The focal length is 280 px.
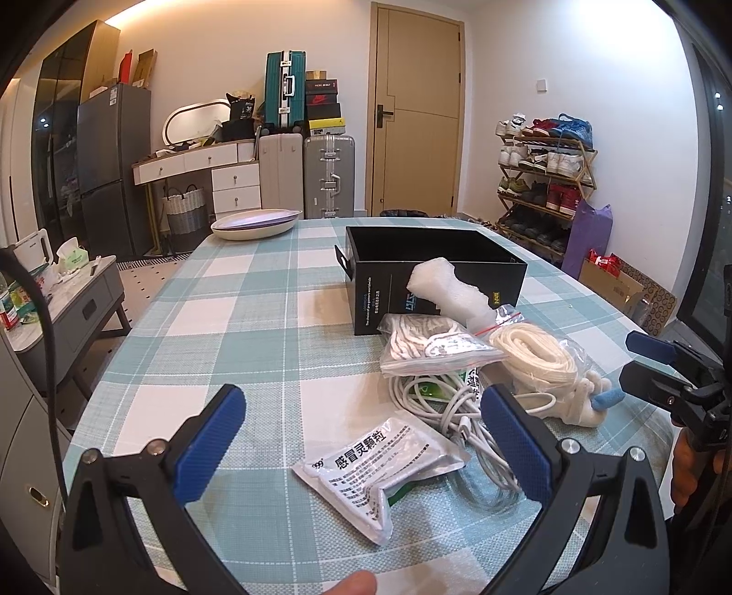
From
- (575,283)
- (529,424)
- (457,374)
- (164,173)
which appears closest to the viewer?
(529,424)

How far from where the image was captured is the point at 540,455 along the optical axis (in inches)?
2.38

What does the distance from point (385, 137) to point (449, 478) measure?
8.300ft

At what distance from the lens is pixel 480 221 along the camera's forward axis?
2089 mm

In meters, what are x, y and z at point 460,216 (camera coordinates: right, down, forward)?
(0.930, -0.848, 2.514)

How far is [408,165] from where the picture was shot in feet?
7.572

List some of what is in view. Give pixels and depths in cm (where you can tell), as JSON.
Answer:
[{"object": "foam roll", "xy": [449, 288], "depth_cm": 21.6}, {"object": "white medicine sachet", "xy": [379, 471], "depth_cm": 13.6}, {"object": "coiled white cable", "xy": [438, 403]}, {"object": "open black box", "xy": [383, 294], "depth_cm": 24.6}, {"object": "shoe rack", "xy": [544, 179]}, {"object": "white oval dish", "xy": [256, 222]}]

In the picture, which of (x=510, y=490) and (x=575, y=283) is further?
(x=575, y=283)

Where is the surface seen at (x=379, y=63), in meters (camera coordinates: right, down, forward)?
(0.130, -2.060, 1.743)

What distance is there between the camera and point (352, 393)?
20.2cm

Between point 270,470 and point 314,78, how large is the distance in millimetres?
2293

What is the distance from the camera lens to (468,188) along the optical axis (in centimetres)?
242.7

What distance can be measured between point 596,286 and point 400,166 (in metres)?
1.913

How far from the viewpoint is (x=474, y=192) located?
7.687 feet

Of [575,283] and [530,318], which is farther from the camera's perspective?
[575,283]

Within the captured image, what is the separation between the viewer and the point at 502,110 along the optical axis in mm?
1687

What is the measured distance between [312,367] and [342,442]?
0.077m

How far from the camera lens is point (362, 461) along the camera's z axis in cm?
14.5
